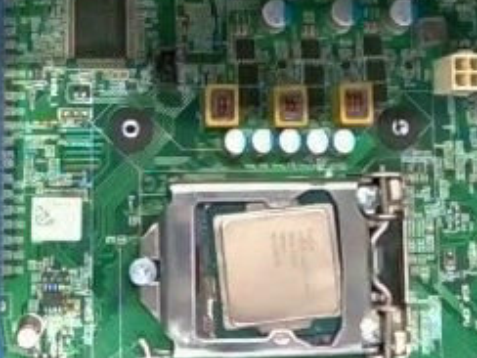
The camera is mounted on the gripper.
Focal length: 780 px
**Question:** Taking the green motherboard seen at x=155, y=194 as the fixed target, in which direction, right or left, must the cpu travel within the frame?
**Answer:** Left.

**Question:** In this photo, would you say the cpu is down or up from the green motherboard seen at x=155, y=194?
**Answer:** Down.

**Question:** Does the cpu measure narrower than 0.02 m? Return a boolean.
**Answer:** False

